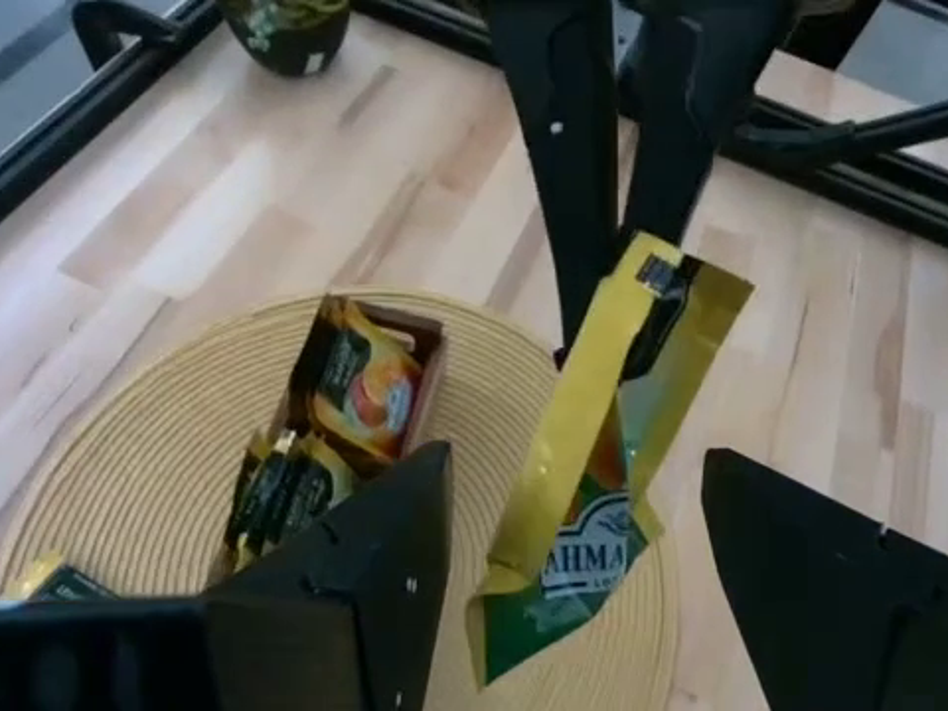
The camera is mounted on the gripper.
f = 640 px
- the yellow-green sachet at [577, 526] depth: 4.1 in.
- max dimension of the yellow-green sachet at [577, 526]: 2.8 in.
